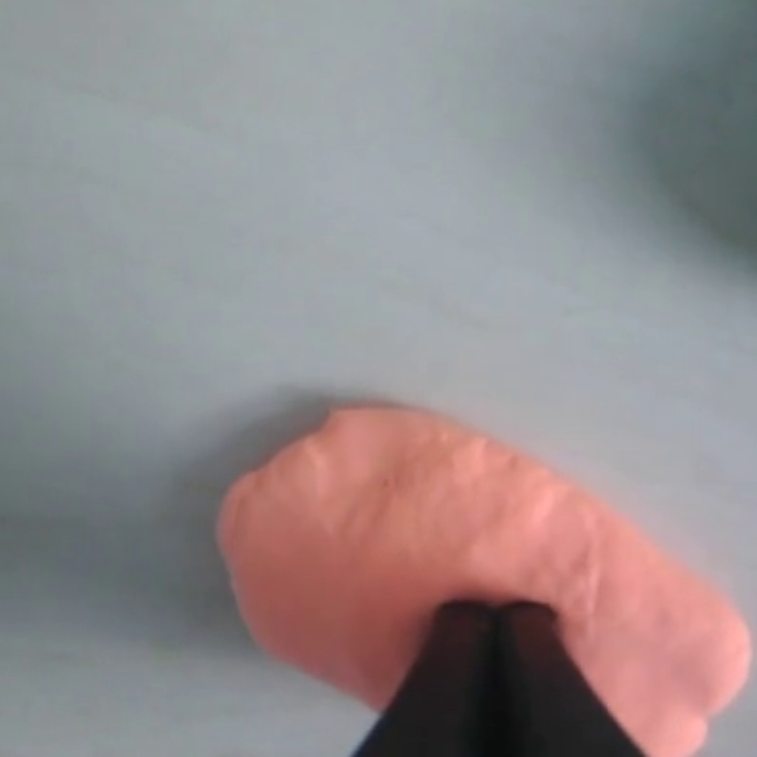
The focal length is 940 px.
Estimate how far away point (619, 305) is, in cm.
11.5
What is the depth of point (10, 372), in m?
0.121
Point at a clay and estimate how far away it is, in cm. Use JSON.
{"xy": [393, 516], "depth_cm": 11.7}
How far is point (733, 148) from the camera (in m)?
0.110
